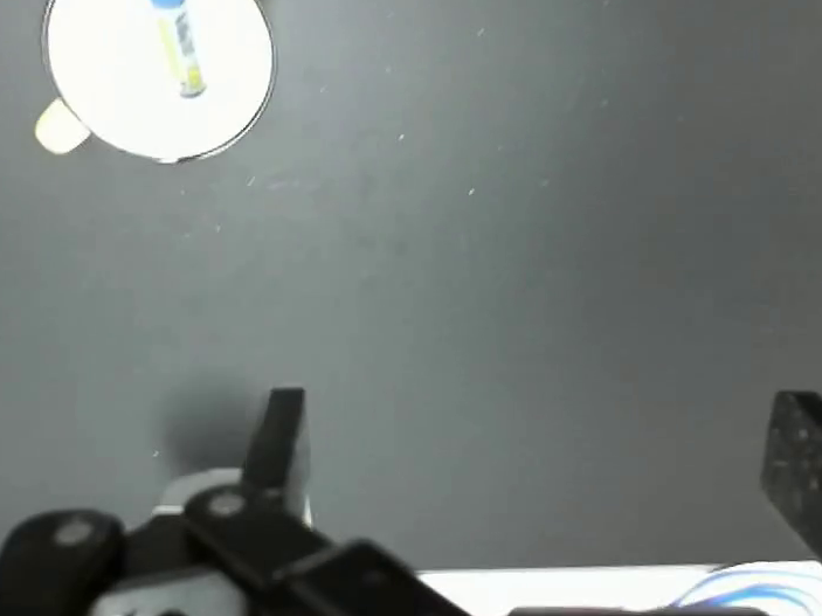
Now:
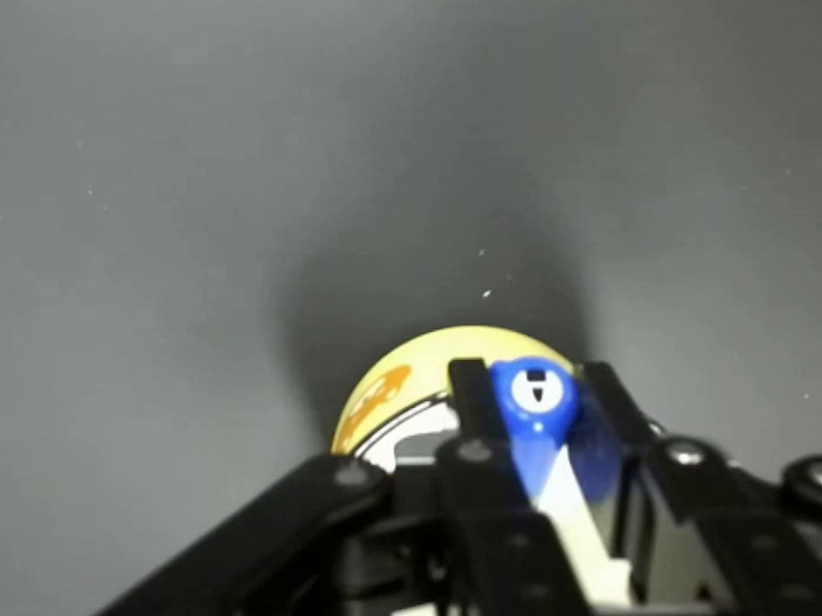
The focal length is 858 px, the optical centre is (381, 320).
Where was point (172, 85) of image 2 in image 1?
out of view
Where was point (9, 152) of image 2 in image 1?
out of view
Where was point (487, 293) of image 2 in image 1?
out of view
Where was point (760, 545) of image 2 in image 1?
on the gripper
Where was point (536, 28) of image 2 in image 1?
out of view
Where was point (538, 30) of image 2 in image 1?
out of view
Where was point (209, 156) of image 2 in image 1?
out of view
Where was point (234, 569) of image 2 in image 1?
on the gripper
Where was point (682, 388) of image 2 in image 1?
out of view
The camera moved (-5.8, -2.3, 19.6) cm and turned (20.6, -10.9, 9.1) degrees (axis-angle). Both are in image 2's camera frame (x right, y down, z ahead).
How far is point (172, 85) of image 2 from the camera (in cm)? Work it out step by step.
Same point in image 1: out of view, so can't triangulate
Estimated depth ≈ 25.5 cm
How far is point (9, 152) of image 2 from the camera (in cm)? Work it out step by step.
Same point in image 1: out of view, so can't triangulate
Estimated depth ≈ 25.8 cm
